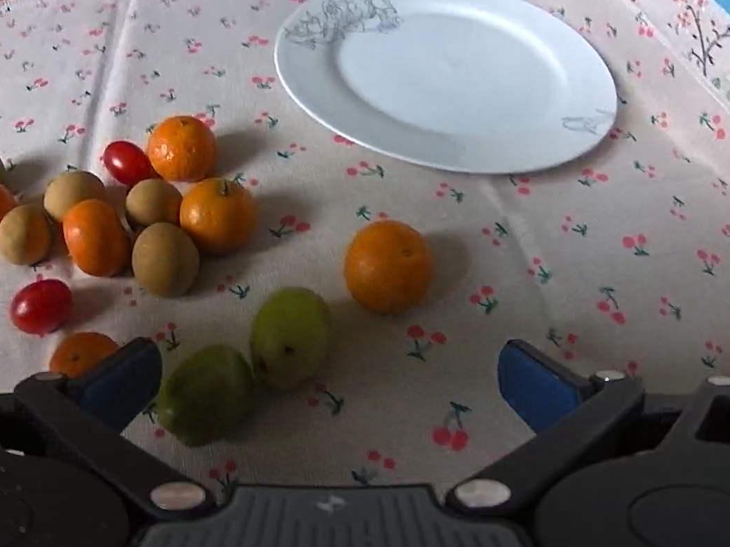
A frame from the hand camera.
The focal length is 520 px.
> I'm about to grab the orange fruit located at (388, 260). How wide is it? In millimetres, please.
33
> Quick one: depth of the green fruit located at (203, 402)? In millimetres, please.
156
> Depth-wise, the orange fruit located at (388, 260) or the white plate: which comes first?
orange fruit
